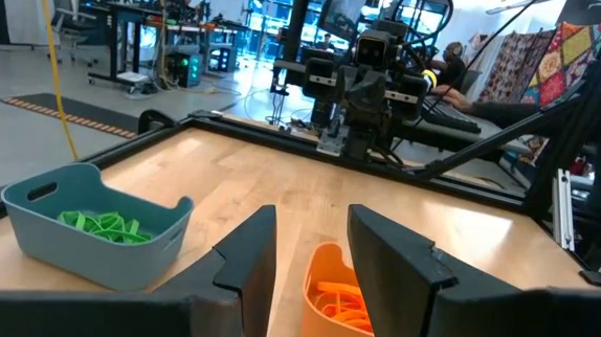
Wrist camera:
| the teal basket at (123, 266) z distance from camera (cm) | 27.1 |
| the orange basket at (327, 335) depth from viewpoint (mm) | 242 |
